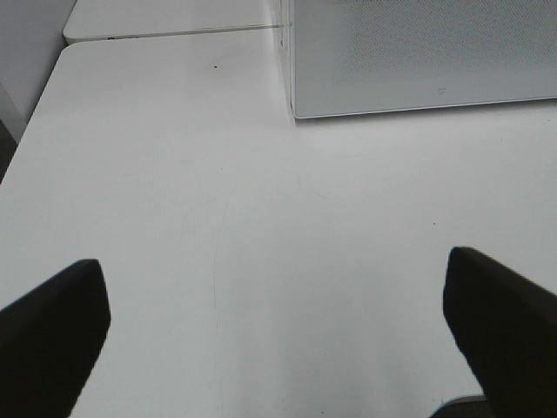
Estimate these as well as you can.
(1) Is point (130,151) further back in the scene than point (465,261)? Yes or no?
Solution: yes
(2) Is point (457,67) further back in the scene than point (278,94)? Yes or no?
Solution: no
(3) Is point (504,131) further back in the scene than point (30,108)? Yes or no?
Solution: no
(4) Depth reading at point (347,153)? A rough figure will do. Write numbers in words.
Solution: fifty centimetres
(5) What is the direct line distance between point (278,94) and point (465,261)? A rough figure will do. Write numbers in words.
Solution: fifty centimetres
